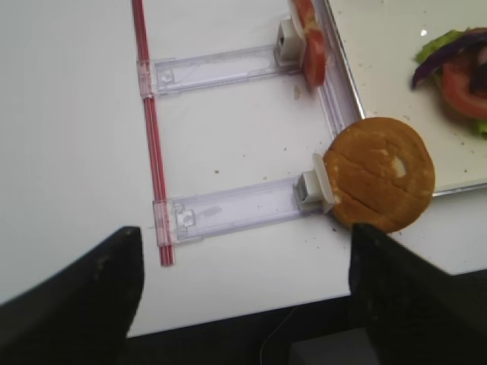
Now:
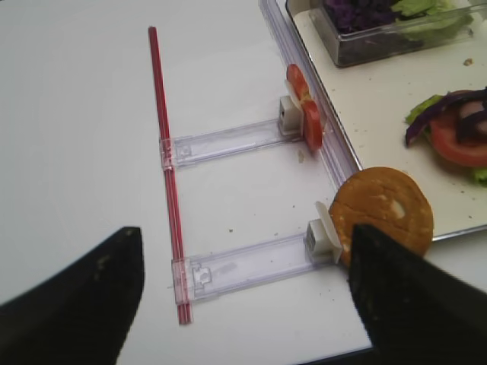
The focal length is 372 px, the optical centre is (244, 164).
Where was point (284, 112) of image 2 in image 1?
[283, 39]
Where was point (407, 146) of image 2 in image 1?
[413, 88]
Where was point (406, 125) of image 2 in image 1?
[416, 64]
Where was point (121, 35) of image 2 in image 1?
out of view
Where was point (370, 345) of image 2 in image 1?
[350, 293]
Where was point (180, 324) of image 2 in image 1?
[162, 266]
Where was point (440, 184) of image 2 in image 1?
[442, 133]
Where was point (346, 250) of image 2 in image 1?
[337, 202]
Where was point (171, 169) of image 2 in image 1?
[151, 97]
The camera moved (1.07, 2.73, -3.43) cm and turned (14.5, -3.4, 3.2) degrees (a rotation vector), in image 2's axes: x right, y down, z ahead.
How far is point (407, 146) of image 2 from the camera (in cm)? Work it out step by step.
Same point in image 1: (413, 88)
Lens distortion: small
With the camera's turn undone = (413, 88) rotated by (-14.5, 3.4, -3.2) degrees = (434, 172)
Disparity in x = 434 - 407 = 27 px
Pixels from centre = 434 - 244 = 190 px
Depth = (focal length * move right - pixels from centre * move ahead) / disparity = (372 * 1.07 - 190 * (-3.43)) / 27 = (398.04 - (-651.7)) / 27 = 1049.74 / 27 = 38.9 cm
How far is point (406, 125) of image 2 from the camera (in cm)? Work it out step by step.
Same point in image 1: (416, 64)
Lens distortion: small
With the camera's turn undone = (416, 64) rotated by (-14.5, 3.4, -3.2) degrees = (433, 149)
Disparity in x = 433 - 406 = 27 px
Pixels from centre = 433 - 244 = 189 px
Depth = (focal length * move right - pixels from centre * move ahead) / disparity = (372 * 1.07 - 189 * (-3.43)) / 27 = (398.04 - (-648.27)) / 27 = 1046.31 / 27 = 38.8 cm
